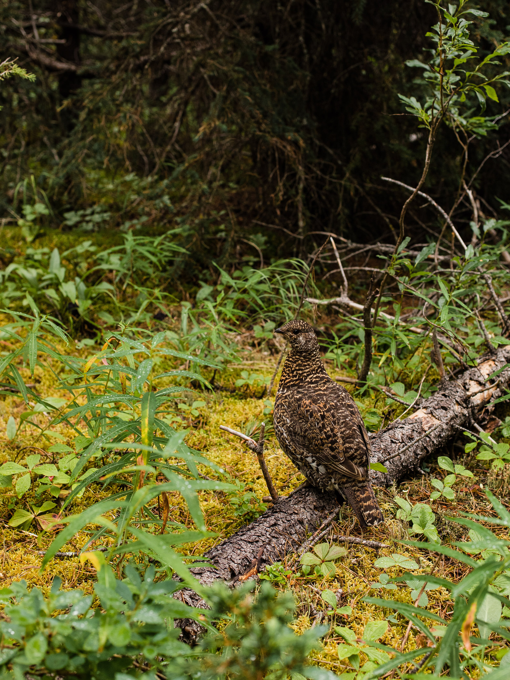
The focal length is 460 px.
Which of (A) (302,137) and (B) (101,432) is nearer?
(B) (101,432)

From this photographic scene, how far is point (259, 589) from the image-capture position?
94.2 inches

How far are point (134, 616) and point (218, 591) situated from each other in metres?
0.30

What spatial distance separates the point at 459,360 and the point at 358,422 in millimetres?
1537

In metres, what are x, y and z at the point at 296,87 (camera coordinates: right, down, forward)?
(0.48, -2.91, 5.36)

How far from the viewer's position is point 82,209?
22.4 feet

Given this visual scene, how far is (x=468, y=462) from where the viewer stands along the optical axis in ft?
11.9

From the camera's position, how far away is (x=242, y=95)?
16.1 ft

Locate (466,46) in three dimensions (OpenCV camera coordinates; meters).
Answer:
(1.32, -1.83, 2.90)

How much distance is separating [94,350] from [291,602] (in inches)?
160

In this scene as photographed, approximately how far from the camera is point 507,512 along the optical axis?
4.93 feet

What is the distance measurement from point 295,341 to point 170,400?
1.38 meters

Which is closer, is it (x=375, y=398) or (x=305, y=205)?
(x=375, y=398)

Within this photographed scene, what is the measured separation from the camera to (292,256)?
589 cm

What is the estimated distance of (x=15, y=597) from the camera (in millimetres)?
2291

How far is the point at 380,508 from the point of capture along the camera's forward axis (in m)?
2.92

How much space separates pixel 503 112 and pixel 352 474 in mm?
5326

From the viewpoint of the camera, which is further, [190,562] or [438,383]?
[438,383]

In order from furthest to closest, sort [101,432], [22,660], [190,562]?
[101,432] > [190,562] > [22,660]

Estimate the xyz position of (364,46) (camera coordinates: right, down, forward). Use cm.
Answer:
(135, -361, 571)

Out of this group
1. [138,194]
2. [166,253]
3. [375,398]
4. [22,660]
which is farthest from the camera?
[138,194]

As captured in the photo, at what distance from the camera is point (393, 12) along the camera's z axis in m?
5.44

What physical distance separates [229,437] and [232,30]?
4540mm
